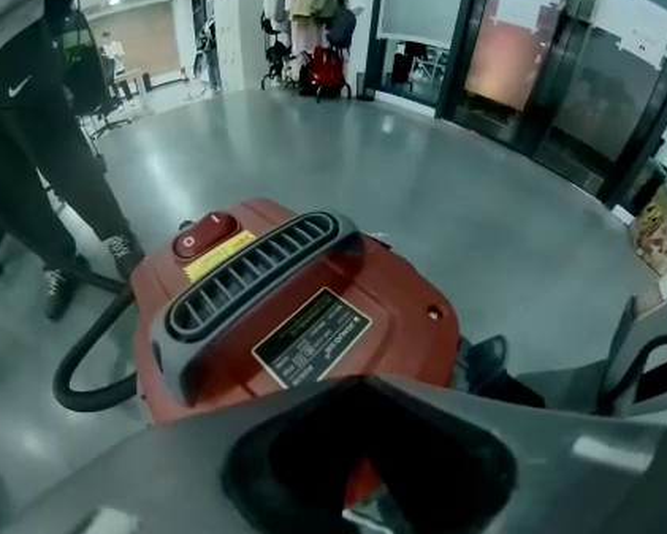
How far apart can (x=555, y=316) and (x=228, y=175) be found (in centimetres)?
152.2

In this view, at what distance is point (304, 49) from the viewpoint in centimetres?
170.7

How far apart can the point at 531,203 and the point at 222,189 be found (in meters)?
1.601

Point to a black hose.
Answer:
[68,377]

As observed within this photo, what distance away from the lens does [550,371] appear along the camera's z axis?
20.48 inches

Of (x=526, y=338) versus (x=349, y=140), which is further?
(x=349, y=140)

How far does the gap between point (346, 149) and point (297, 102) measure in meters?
1.118

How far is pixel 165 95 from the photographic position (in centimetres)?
347.0

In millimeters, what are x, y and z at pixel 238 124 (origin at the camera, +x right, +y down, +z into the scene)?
(-722, -1044, 1556)

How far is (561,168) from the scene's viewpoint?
49.91 inches

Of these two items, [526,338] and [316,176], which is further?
[316,176]

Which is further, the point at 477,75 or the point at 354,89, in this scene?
the point at 354,89

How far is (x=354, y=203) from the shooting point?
0.965 m

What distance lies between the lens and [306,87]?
1922 millimetres

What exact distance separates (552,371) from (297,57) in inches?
110.66

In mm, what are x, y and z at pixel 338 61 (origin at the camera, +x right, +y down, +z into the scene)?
(4, -1837, 1714)

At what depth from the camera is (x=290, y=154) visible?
1229mm

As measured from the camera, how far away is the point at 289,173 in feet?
3.627
